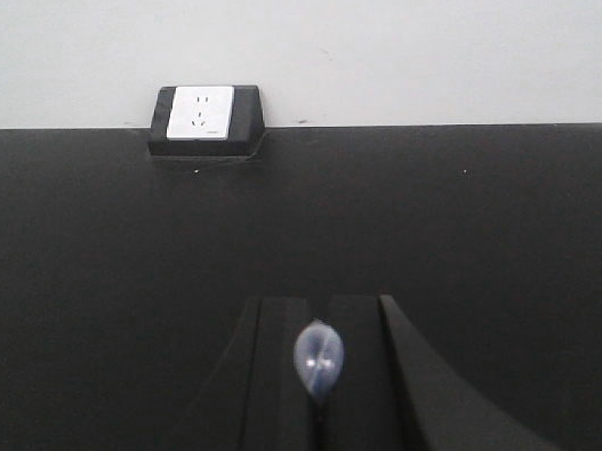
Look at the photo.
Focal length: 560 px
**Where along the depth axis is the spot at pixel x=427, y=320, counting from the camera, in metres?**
Roughly 0.491 metres.

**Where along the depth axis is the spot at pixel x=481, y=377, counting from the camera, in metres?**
Roughly 0.437 metres.

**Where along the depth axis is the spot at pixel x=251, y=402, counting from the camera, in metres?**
Roughly 0.090 metres.

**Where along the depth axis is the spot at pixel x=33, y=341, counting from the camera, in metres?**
Roughly 0.520 metres.

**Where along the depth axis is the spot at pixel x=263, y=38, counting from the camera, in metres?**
Roughly 0.761 metres.

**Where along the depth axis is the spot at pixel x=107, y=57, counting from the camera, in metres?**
Roughly 0.812 metres.

